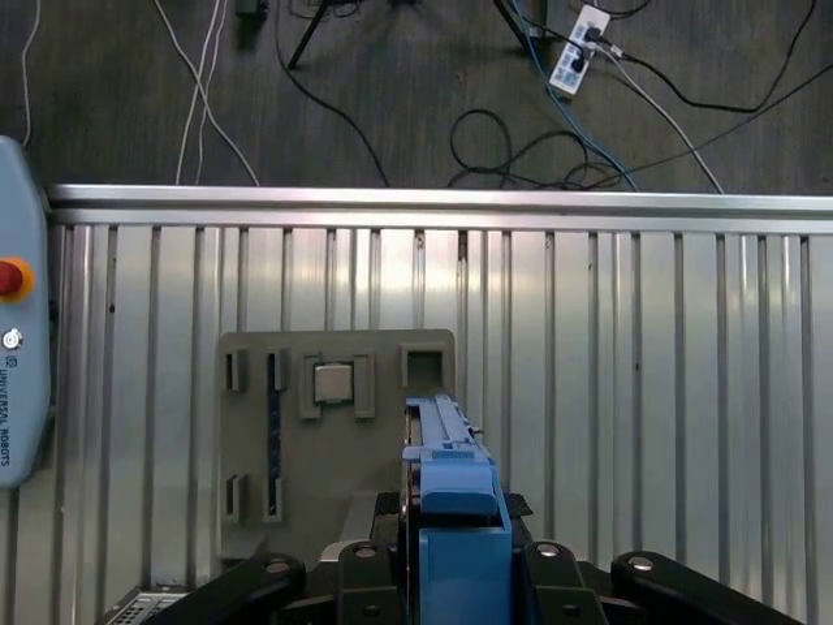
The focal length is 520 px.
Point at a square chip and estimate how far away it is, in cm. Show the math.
Location: (335, 380)
Edges: (333, 363), (333, 402)
Size in the image = 402 - 363 = 39 px
True size ~ 3.4 cm
Distance from the camera = focal length * true size / size in the image = 520 * 3.4 / 39 = 45.3 cm
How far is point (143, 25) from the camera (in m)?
1.341
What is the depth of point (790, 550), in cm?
46.4
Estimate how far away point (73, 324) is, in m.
0.464
